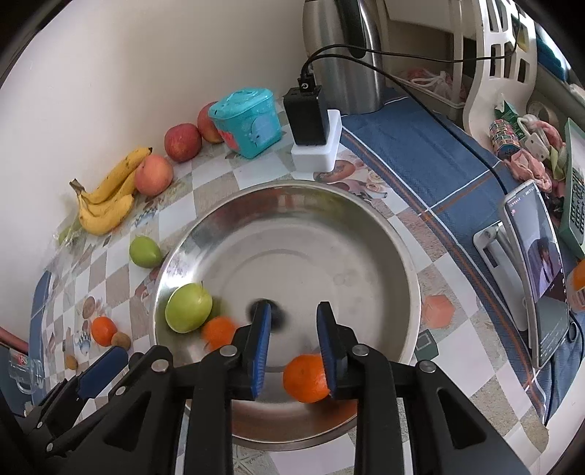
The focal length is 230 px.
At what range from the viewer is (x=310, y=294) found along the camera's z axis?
19.4 centimetres

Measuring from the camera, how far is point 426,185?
21.7cm

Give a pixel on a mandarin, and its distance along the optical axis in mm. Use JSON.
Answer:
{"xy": [219, 330], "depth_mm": 163}

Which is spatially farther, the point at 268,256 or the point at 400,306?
the point at 268,256

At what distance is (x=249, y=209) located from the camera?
0.23 m

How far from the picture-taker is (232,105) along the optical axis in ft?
0.80

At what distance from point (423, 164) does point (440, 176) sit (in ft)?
0.09

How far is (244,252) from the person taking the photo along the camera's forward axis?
0.23 metres

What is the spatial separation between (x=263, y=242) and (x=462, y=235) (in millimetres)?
209

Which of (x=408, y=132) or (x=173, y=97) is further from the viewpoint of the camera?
(x=173, y=97)

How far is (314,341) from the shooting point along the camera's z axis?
0.17 metres

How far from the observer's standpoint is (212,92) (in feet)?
1.16

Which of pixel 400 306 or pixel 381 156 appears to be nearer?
pixel 400 306

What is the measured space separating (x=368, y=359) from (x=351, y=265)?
129mm

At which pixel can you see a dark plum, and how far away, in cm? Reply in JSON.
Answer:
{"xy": [279, 317], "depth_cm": 19.0}

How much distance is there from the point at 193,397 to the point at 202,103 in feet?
1.62

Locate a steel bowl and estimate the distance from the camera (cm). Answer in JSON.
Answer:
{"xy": [292, 183], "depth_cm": 21.6}

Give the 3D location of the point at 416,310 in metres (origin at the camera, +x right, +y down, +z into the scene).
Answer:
(0.085, 0.040, 0.132)

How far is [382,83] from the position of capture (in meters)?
0.29

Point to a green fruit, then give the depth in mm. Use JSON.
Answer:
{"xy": [188, 306], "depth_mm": 176}

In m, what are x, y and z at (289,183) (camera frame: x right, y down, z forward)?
(-0.002, -0.068, 0.217)
